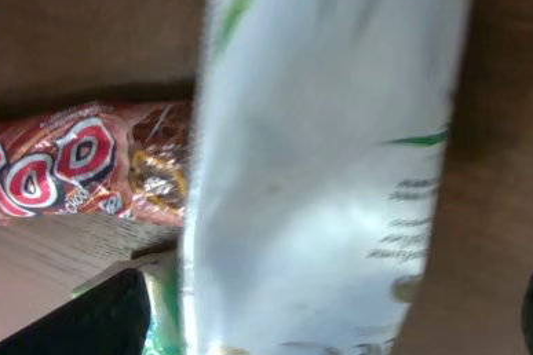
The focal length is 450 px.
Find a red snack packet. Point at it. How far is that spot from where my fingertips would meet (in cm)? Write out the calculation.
Where the fingertips would meet: at (332, 294), depth ≈ 9.5 cm
Red snack packet: at (91, 158), depth ≈ 16.4 cm
Forward = object depth − fingertip depth = 16.4 − 9.5 = 6.9 cm
Right of the fingertips ≈ -8.9 cm
Down from the fingertips ≈ -2.4 cm
Distance = √(forward² + right² + down²) = √(6.9² + (-8.9)² + (-2.4)²) = 11.5 cm
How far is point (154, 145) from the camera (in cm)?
15.1
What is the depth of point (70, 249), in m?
0.22
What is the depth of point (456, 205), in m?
0.13
